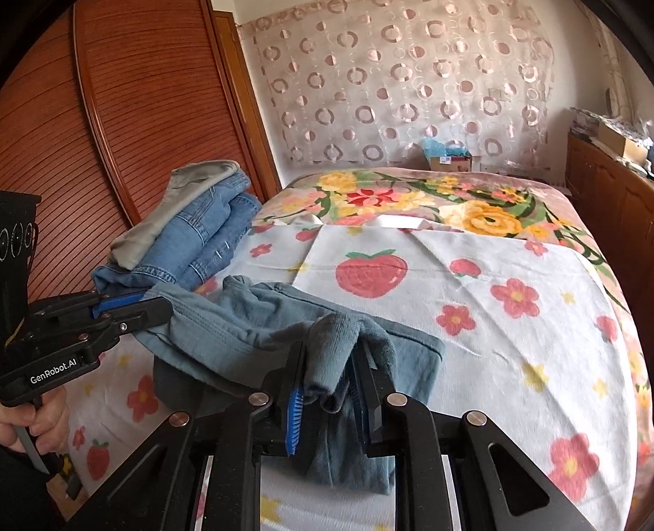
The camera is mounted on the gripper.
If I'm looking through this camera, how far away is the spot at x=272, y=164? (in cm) 220.4 cm
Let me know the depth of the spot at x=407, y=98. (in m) 1.671 m
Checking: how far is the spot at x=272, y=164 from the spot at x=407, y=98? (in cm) 126.2 cm
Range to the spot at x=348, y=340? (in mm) 105 mm
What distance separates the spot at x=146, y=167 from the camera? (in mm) 802 mm
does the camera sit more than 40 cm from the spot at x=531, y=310 no
